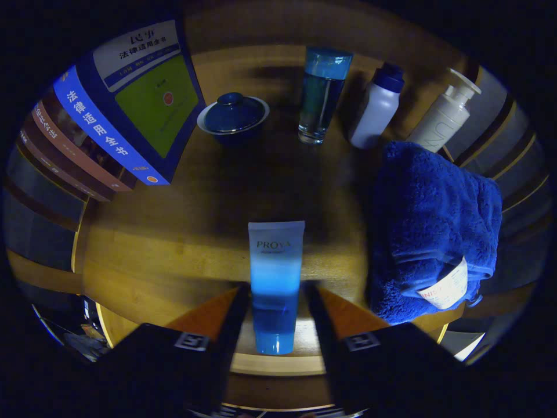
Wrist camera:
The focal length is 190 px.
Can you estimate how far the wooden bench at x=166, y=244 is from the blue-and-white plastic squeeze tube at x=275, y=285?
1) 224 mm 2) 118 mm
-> 2) 118 mm
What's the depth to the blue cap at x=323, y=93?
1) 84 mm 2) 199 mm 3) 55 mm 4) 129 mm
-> 4) 129 mm
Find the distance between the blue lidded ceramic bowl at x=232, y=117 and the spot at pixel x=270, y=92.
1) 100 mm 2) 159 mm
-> 2) 159 mm
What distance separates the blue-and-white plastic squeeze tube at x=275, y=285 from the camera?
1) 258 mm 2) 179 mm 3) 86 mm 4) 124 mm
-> 4) 124 mm
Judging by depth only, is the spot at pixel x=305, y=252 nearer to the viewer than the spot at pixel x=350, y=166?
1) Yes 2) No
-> 1) Yes
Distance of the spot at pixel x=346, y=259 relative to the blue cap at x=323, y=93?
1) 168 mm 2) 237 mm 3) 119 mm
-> 1) 168 mm
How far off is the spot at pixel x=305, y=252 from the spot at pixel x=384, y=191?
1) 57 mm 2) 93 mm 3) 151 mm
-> 2) 93 mm
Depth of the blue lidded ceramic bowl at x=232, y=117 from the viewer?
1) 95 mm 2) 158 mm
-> 2) 158 mm
